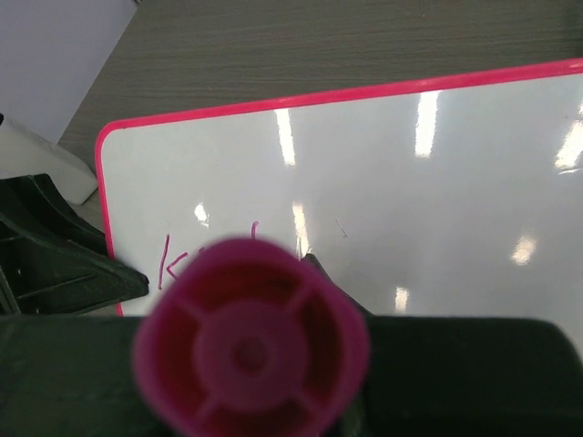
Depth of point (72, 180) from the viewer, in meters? 0.480 m
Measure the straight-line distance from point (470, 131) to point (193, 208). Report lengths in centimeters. 16.1 cm
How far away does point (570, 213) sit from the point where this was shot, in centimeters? 14.3 cm
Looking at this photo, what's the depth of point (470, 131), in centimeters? 15.4 cm
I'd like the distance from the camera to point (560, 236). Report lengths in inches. 5.7 in
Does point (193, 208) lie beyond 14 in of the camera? No
